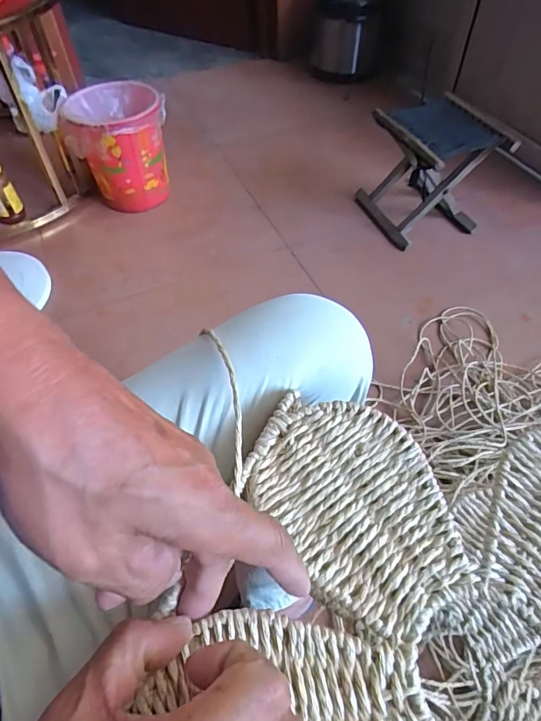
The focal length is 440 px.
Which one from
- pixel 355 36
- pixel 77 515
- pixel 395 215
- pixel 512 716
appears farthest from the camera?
pixel 355 36

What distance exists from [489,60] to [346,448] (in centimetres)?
167.2

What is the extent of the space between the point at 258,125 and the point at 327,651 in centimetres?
168.4

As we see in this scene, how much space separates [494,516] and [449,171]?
0.986 meters

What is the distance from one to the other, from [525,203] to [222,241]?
867 mm

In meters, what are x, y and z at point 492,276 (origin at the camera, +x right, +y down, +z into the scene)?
(0.535, -0.202, 1.070)

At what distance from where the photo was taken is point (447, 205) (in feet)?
3.891

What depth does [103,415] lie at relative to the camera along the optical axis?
170mm

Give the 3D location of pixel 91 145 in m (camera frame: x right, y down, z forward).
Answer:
(-0.435, -0.524, 1.079)

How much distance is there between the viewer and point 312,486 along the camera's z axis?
281 millimetres

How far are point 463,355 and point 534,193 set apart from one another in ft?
2.392

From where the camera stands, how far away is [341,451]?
0.964ft

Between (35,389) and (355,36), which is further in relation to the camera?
(355,36)

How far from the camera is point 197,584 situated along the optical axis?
0.235 m

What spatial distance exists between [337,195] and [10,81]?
0.836m

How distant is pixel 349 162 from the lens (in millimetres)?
1348

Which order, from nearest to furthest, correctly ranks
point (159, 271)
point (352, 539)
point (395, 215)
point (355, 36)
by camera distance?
point (352, 539) < point (159, 271) < point (395, 215) < point (355, 36)

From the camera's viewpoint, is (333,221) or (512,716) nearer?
(512,716)

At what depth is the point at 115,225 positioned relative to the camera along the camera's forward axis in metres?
1.236

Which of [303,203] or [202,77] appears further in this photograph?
[202,77]

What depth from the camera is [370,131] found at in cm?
141.6

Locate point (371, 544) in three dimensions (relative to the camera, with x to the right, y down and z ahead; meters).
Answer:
(0.060, 0.108, 0.261)

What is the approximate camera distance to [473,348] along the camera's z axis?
917mm
